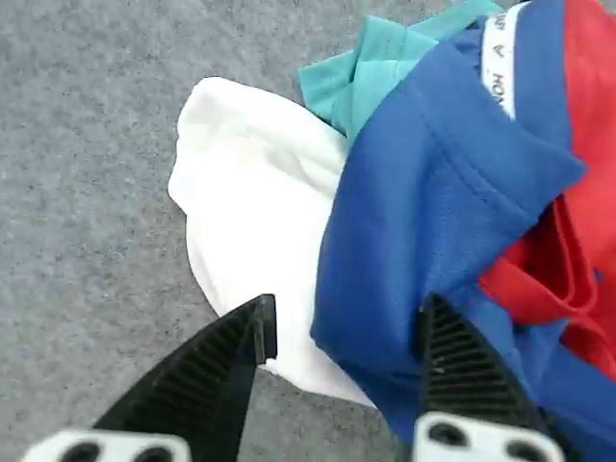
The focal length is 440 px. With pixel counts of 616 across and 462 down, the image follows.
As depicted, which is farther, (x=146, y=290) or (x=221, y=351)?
(x=146, y=290)

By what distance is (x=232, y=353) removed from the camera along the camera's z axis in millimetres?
102

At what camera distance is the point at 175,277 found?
23.3 centimetres

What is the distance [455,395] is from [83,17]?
0.782ft

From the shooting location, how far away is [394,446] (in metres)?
0.242

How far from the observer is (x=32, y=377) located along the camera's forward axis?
235 millimetres

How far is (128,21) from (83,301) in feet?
0.479

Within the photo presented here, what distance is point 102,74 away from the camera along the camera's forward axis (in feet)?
0.734

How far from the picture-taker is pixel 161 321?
0.767 ft

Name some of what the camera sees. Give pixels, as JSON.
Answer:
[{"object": "teal shirt", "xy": [386, 59]}]

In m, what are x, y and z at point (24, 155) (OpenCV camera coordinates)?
(-0.140, -0.037, 0.226)

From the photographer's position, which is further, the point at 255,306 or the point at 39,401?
the point at 39,401

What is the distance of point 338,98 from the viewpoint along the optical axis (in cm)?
22.1

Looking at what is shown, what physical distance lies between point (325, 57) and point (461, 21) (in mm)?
68

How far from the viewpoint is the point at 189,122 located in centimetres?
22.3

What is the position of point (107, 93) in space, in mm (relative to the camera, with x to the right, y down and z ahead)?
(-97, -68, 225)

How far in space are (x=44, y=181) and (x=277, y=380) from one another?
0.161 m

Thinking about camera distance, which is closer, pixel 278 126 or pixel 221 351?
pixel 221 351
